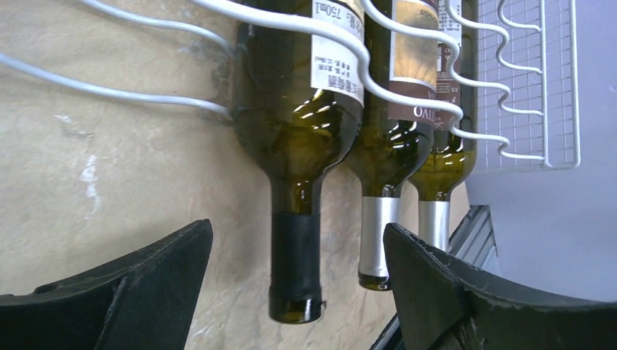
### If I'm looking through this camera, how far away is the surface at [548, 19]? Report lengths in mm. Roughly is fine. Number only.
292

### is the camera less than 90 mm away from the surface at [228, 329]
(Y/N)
N

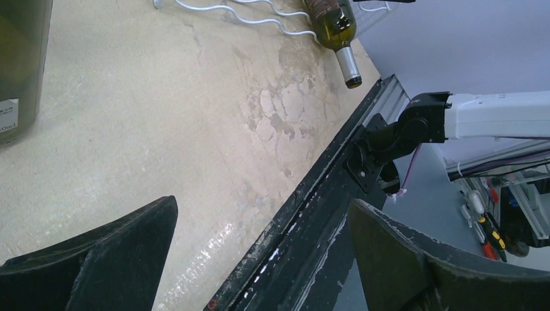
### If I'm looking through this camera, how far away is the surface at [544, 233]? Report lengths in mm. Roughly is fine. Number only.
1162

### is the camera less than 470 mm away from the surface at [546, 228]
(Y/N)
N

